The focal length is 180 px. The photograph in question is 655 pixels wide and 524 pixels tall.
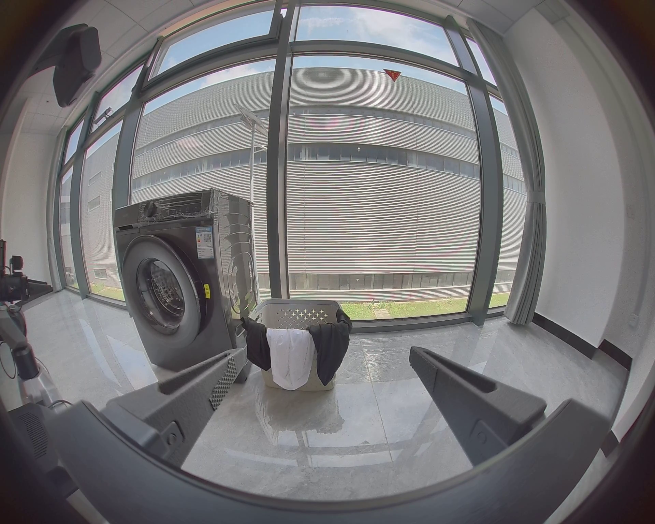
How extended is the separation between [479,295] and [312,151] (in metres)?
1.618

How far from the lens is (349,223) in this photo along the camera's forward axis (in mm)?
1093

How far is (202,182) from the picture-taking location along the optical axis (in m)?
1.040

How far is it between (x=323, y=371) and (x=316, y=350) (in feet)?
0.268

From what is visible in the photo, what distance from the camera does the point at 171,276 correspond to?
0.618m

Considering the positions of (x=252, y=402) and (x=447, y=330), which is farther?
(x=447, y=330)

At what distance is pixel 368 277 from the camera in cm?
117.6

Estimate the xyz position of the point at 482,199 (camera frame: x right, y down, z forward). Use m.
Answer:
(1.196, -0.483, 1.055)

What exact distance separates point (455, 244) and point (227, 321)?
1484 mm

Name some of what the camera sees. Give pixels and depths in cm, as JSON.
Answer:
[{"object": "basket", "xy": [295, 316], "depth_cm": 88.5}]

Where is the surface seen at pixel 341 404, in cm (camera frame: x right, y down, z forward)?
(6.2, 61.1, 63.5)

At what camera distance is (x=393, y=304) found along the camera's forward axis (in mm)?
1221

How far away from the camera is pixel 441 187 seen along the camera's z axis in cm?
106.0

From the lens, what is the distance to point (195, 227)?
53.6 cm

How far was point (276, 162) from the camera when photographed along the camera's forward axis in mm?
878

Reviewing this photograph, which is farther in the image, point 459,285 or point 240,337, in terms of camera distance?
point 459,285

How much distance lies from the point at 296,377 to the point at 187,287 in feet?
1.693

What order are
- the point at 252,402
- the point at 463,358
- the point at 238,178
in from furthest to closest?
the point at 238,178, the point at 463,358, the point at 252,402
